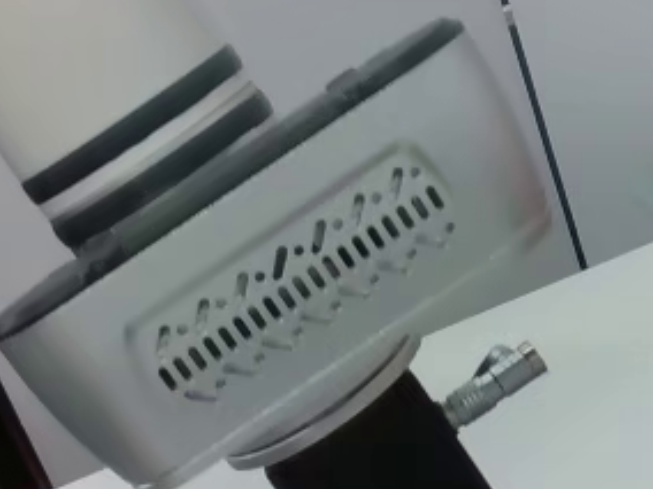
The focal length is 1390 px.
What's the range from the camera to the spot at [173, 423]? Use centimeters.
28.8 cm
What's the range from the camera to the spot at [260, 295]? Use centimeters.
28.3 cm
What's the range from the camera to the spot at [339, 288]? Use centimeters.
28.4 cm
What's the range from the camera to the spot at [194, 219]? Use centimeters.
27.8 cm
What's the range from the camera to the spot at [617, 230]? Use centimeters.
95.2 cm
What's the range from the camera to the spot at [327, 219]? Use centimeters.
28.1 cm
